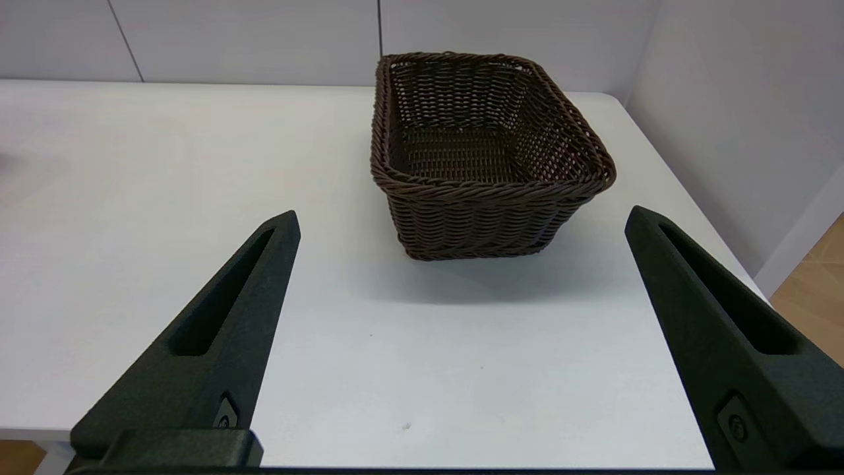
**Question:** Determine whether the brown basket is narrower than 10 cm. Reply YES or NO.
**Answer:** NO

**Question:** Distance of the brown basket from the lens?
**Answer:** 51.6 cm

